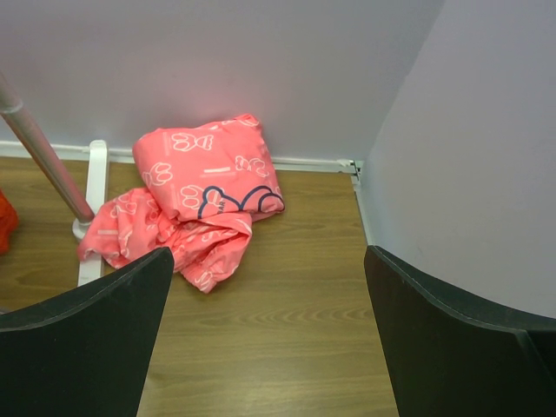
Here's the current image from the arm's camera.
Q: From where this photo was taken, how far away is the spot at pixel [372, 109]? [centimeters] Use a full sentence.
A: From the lens, the spot at pixel [372, 109] is about 64 cm away.
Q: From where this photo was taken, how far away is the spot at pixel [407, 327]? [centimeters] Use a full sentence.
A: From the lens, the spot at pixel [407, 327] is about 10 cm away.
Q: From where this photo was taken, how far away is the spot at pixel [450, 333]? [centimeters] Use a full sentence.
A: From the lens, the spot at pixel [450, 333] is about 7 cm away.
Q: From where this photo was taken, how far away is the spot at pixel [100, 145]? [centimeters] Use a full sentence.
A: From the lens, the spot at pixel [100, 145] is about 63 cm away.
